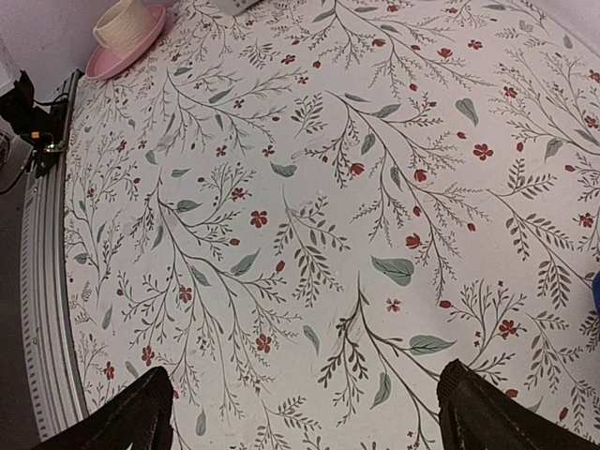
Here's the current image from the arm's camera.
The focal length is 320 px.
pixel (196,280) observed depth: 0.272 metres.
measured depth of pixel (410,228): 0.233 metres.
nearer the camera, pixel (417,395) or pixel (112,376): Pixel (417,395).
camera-to-pixel (66,292) distance: 0.325 metres.
camera depth of pixel (61,133): 0.463 metres.
pixel (319,199) camera distance: 0.263 metres.
d(pixel (61,133), pixel (319,199)): 0.523 metres.
distance between pixel (410,228) and pixel (417,395): 0.123 metres.
